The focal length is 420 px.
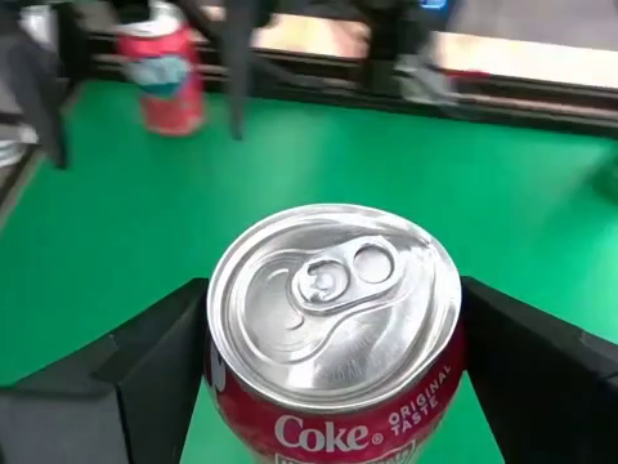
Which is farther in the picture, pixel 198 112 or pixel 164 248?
pixel 198 112

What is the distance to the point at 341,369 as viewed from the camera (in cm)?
8.2

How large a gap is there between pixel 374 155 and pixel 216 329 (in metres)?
0.401

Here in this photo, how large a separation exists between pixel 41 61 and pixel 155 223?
8.48 inches

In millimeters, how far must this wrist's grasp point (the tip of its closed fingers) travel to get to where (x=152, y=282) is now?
295

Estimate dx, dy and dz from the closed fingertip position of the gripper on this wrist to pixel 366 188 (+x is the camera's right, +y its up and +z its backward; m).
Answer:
(0.051, 0.062, -0.327)

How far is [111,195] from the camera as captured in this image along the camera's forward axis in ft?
1.355

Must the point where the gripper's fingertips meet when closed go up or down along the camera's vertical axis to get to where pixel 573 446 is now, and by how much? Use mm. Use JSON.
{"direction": "down", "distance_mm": 17}

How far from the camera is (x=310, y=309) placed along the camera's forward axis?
0.291 ft

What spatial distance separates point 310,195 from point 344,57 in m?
0.232

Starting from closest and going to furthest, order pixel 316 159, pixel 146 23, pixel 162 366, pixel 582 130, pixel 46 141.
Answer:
pixel 162 366
pixel 46 141
pixel 146 23
pixel 316 159
pixel 582 130

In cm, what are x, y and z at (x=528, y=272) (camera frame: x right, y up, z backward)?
(20.6, -3.8, -39.4)

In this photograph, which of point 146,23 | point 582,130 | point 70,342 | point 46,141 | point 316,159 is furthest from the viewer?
point 582,130

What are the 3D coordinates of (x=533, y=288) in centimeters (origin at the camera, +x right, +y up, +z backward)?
(20.6, -5.1, -38.6)

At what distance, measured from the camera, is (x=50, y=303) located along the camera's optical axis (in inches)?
13.71

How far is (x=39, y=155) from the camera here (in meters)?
0.435

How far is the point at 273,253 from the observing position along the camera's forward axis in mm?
100

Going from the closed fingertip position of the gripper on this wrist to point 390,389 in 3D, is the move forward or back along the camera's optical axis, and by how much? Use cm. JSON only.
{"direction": "back", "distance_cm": 3.1}

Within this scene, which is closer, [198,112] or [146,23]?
[146,23]

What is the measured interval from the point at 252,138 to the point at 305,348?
408 millimetres

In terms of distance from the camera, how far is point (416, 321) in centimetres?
8.7

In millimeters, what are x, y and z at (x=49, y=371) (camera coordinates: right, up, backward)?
(-38, -21, -61)

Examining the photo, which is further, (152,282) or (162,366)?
(152,282)

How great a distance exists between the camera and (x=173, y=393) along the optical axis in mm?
78

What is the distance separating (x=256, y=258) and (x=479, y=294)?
0.169 ft

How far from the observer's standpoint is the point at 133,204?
409mm

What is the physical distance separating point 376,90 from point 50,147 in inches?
15.42
